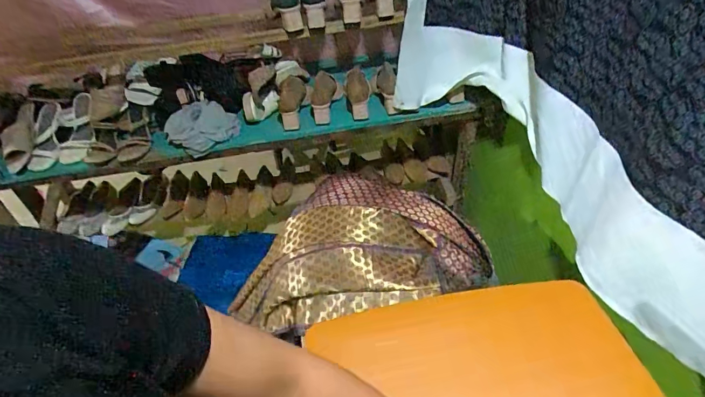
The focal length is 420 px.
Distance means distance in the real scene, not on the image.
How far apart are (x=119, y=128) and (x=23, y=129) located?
32.9cm

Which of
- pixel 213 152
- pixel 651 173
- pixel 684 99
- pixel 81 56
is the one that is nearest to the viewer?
pixel 684 99

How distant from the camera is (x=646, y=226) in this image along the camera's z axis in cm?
73.1

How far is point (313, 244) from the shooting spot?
0.995 m

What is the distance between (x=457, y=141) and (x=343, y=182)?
0.558 meters

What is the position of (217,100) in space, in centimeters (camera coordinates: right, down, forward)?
(-41.7, -30.2, 130.1)

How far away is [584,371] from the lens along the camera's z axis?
25.27 inches

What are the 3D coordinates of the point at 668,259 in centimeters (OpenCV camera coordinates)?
(51.4, 9.9, 68.6)

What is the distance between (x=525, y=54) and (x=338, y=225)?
660 millimetres

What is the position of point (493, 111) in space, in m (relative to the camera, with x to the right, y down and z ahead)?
(0.438, -0.271, 1.311)

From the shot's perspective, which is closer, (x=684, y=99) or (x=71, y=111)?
(x=684, y=99)

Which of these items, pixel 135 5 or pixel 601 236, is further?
pixel 135 5

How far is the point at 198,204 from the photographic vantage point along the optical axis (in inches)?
64.77

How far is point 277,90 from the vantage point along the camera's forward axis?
4.411ft

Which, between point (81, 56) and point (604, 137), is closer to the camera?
point (604, 137)

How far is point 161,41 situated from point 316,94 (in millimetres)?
557

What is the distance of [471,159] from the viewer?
4.884 feet

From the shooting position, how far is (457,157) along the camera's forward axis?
4.997ft

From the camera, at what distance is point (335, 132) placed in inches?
50.74

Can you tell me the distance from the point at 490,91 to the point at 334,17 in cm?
49.6

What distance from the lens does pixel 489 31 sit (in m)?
1.160

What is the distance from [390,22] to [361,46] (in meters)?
0.233

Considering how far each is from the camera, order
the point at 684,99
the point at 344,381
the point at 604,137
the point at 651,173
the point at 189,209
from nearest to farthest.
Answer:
the point at 344,381
the point at 684,99
the point at 651,173
the point at 604,137
the point at 189,209
